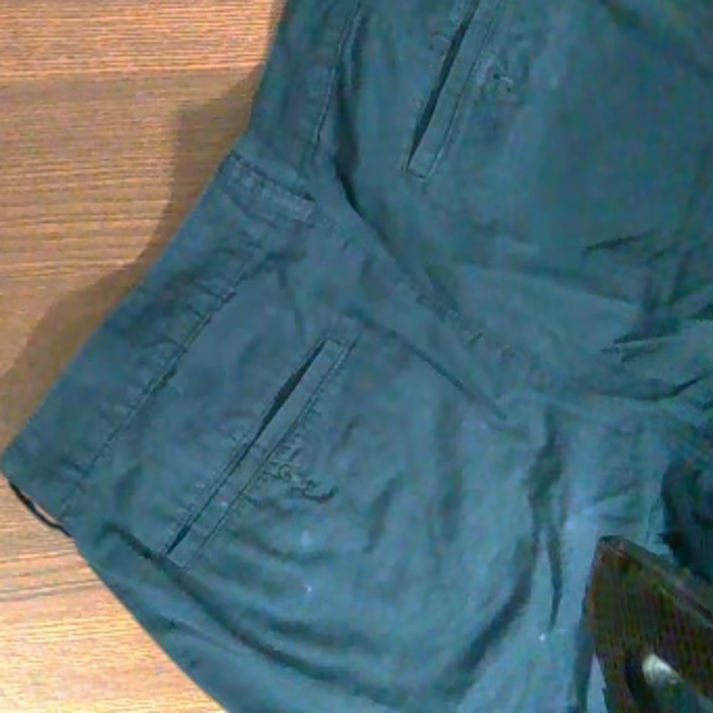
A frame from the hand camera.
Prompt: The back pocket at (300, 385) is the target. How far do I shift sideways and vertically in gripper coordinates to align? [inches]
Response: It's 0.8 in to the right and 4.3 in down in the gripper's frame.

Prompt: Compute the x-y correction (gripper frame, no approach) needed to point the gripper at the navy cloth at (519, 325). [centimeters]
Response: Aligning the claw with the navy cloth at (519, 325) in gripper coordinates takes 13.9 cm to the right and 8.4 cm down.

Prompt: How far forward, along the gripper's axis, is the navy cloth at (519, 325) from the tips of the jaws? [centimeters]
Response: Around 26.5 cm to go.

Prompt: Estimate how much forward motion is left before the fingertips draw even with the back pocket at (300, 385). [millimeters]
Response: 240 mm in the pointing direction.

